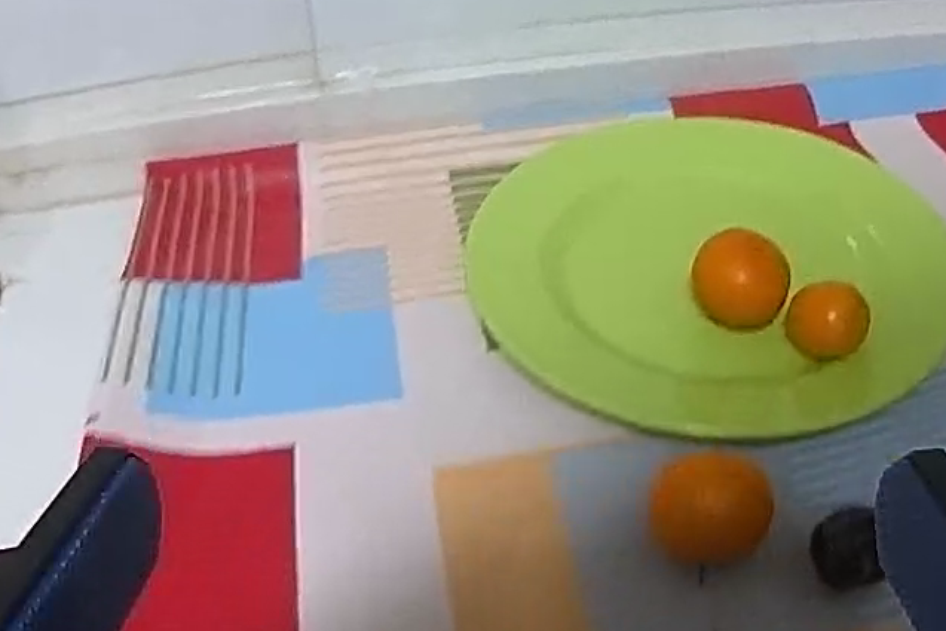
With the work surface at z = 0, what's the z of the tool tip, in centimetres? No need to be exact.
I'd estimate 15 cm.
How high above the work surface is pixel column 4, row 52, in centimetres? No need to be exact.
Its height is 9 cm.
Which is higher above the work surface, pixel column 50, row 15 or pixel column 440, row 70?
Pixel column 50, row 15 is higher.
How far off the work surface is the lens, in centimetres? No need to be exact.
The camera is at 26 cm.
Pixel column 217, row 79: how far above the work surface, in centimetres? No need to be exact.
Its height is 5 cm.
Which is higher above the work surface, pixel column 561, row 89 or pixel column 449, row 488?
Pixel column 561, row 89 is higher.
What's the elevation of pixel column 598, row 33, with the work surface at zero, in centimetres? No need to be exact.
It's 5 cm up.
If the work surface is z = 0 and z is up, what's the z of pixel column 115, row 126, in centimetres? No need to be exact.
Its height is 4 cm.
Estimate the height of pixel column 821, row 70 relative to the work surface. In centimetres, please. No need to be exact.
It's 2 cm up.
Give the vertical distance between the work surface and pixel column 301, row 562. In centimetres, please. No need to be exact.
It's 0 cm up.
